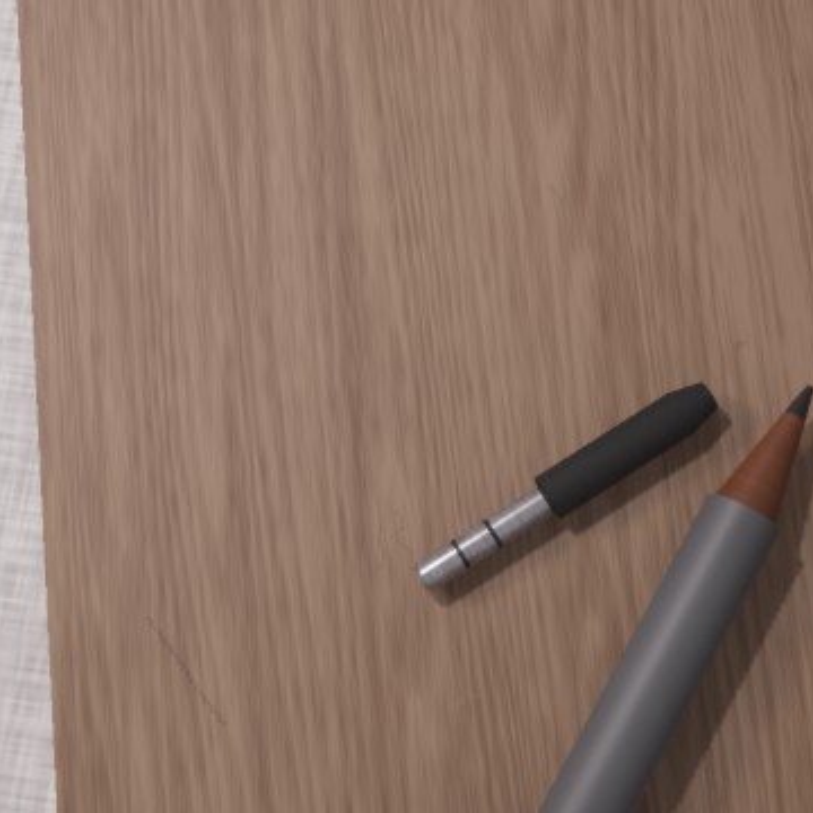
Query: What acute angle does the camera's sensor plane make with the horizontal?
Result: 12 deg.
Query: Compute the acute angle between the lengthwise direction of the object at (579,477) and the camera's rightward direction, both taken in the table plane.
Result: 32 deg.
